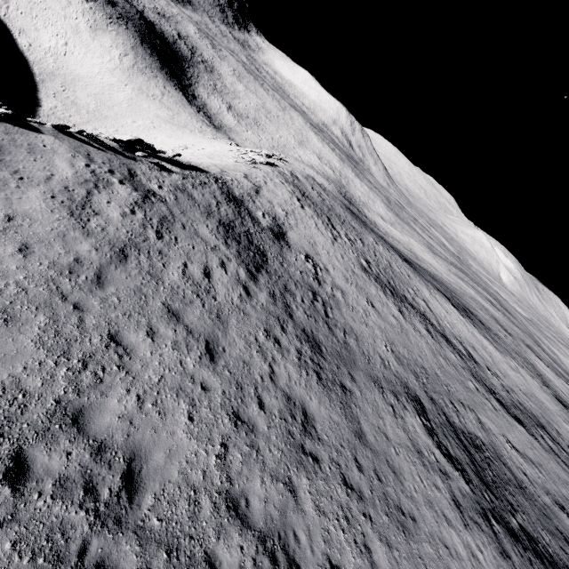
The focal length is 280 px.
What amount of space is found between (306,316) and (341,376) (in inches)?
136

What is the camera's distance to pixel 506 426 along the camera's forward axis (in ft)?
67.8

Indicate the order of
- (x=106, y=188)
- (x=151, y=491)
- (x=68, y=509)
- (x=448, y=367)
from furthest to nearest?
(x=448, y=367) > (x=106, y=188) > (x=151, y=491) > (x=68, y=509)

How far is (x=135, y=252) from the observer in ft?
34.7

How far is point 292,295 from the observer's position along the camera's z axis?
1542cm

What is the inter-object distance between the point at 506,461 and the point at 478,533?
8165 millimetres

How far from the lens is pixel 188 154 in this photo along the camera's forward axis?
133 feet

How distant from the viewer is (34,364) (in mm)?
6305

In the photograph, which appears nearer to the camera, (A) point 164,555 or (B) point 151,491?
(A) point 164,555

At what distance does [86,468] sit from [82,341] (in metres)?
2.98

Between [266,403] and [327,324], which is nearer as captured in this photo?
[266,403]

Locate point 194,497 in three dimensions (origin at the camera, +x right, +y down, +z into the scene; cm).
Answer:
(-200, 472, 631)

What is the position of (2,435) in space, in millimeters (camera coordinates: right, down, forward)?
(-5213, 2783, 5254)

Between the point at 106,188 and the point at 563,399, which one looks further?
the point at 563,399

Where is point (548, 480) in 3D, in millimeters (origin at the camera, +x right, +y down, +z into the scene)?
(16792, 12446, 18062)

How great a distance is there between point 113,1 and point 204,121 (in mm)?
34858

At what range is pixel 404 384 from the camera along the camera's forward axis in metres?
16.0

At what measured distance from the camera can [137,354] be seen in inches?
311

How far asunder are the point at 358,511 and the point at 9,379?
31.5 feet

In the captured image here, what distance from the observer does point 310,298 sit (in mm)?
16438

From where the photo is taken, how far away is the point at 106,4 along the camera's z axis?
64.7 meters

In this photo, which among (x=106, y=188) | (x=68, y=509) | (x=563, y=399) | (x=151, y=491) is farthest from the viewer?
(x=563, y=399)

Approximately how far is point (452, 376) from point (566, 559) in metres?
10.3
